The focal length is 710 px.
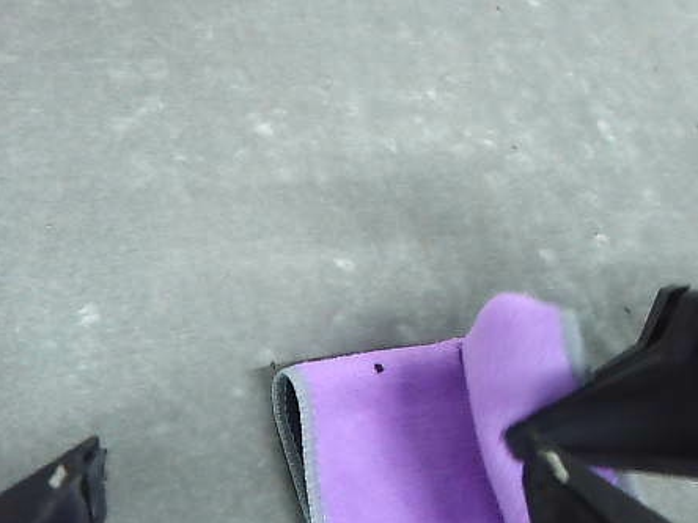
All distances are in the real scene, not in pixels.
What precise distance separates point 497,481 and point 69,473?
7.59 inches

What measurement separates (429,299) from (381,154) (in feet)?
0.305

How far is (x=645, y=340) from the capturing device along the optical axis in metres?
0.252

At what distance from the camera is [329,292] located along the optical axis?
0.344 m

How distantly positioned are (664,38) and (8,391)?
1.846 ft

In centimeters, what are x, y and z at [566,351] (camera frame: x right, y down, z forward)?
(7.4, 3.1, 24.8)

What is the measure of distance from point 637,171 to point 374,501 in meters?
0.317

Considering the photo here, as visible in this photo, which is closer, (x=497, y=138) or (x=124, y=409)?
(x=124, y=409)

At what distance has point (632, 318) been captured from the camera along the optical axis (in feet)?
1.364

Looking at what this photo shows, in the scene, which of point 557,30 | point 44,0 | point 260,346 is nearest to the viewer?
point 260,346

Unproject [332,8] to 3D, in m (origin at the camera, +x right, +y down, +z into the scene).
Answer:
(-0.011, -0.160, 0.459)

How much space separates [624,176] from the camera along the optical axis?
48.5 cm

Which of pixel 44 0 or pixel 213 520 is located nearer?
pixel 213 520

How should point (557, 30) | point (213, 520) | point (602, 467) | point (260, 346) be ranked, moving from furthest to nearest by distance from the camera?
point (557, 30)
point (260, 346)
point (213, 520)
point (602, 467)

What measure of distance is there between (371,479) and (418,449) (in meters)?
0.028

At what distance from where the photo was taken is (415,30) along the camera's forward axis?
48.2 cm

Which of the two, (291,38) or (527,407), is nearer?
(527,407)

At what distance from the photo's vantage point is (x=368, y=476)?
0.955ft

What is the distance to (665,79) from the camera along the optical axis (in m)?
0.571

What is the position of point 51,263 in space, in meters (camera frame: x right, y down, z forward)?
(-0.126, 0.001, 0.297)

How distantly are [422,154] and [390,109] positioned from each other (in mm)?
36

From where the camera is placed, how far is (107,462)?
0.264 m

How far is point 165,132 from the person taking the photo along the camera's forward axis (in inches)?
14.06
